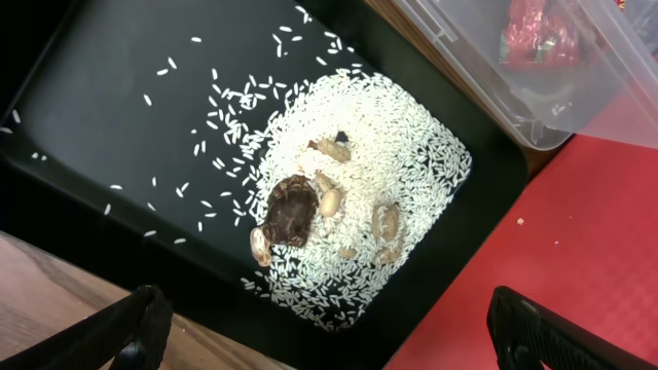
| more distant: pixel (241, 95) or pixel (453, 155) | pixel (453, 155) |
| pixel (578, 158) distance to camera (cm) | 24.7 |
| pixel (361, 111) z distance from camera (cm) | 20.5 |
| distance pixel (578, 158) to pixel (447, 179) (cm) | 10.7 |
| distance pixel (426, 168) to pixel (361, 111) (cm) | 6.0 |
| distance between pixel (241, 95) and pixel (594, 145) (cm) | 25.7 |
